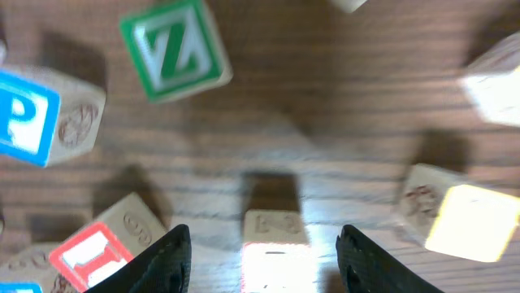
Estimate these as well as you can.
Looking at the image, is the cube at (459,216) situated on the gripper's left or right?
right
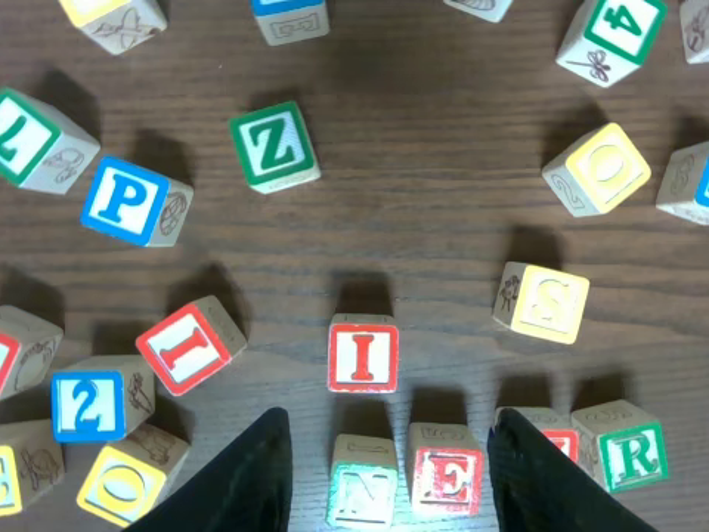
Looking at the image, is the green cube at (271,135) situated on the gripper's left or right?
left
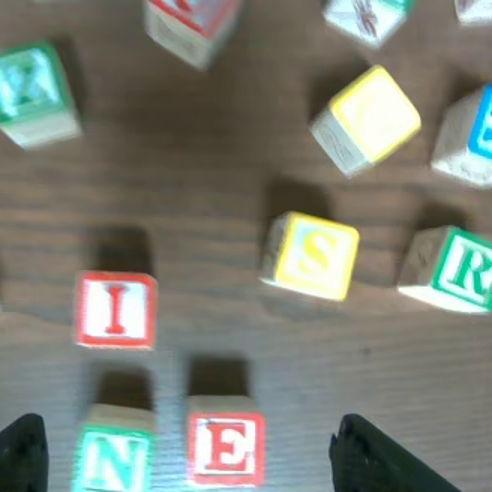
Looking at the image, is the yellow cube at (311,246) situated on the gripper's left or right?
right
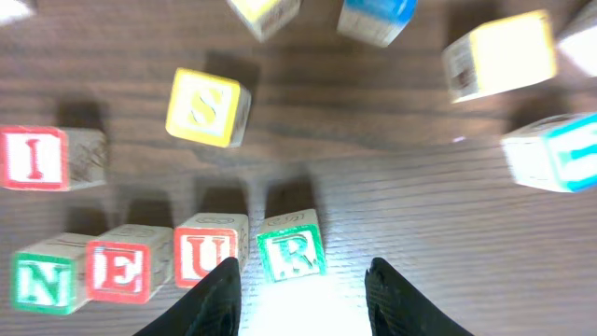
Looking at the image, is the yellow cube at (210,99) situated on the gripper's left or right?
left
